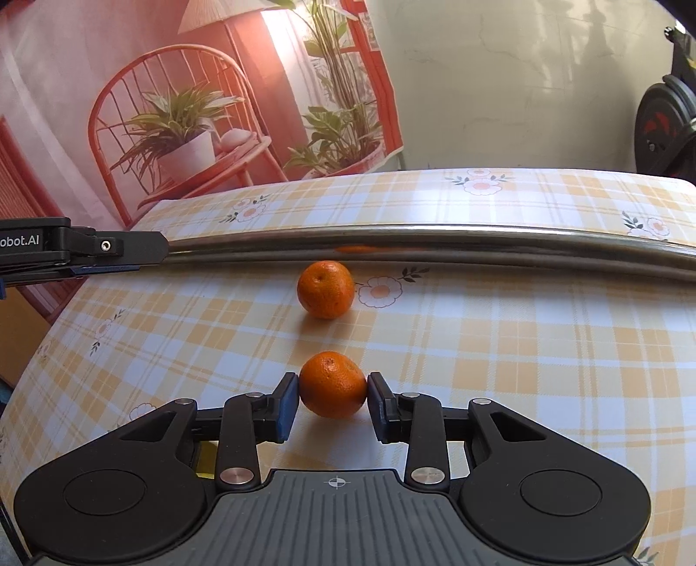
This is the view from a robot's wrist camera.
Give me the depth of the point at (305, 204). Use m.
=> Somewhere near 0.351 metres.
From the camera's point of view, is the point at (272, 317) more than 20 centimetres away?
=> yes
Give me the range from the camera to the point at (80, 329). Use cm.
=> Close to 33.6 centimetres.
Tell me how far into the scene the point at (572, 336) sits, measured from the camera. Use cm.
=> The depth is 15.5 centimetres.
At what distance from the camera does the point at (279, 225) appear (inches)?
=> It's 13.2 inches away.
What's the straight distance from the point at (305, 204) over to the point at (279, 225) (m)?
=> approx 0.041 metres
